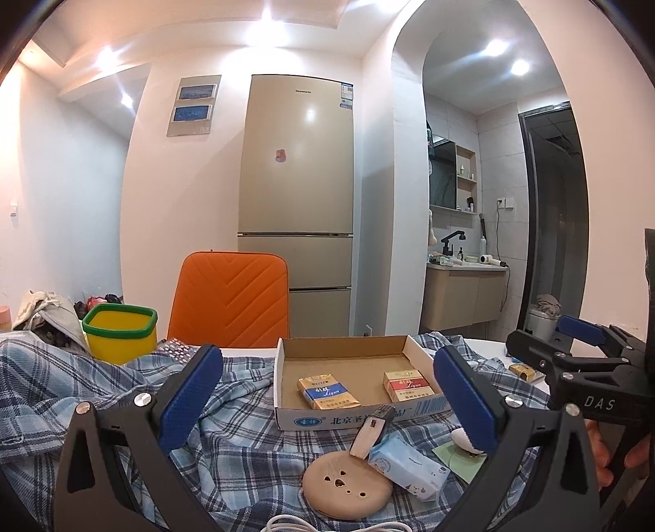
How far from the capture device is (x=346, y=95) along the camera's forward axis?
104.1cm

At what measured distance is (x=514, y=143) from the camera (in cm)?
147.6

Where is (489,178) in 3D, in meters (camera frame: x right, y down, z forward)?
(1.489, -0.865, 1.820)

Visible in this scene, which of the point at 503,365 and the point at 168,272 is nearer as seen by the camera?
the point at 503,365

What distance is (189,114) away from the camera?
1.27 m

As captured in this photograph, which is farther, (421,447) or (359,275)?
(359,275)

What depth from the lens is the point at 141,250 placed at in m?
1.34

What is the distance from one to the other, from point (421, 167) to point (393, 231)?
429 mm

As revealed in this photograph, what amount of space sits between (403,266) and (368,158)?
76.9cm

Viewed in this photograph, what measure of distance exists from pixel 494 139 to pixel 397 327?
1.93m

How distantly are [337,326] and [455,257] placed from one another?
125.7 centimetres

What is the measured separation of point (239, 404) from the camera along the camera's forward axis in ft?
0.97

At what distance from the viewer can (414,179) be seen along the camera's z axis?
1.28 meters

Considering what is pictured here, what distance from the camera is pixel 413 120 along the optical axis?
1.22 meters

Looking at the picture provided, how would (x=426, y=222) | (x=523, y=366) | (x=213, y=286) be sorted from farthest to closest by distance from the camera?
(x=426, y=222), (x=213, y=286), (x=523, y=366)

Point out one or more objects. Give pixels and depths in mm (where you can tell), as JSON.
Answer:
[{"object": "orange chair", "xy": [231, 299], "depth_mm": 654}, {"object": "round tan disc", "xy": [345, 487], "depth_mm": 162}, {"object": "yellow bin", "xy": [121, 334], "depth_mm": 277}, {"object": "blue plaid shirt", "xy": [102, 393]}]

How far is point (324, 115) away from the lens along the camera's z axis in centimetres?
103.4

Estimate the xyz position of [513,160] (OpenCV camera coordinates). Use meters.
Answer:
(1.587, -0.960, 1.536)
